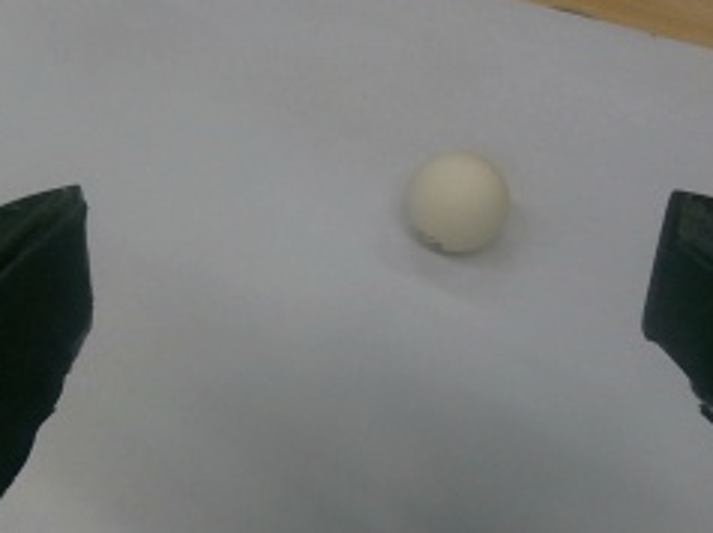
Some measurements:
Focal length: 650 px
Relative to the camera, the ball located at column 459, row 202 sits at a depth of ten inches.
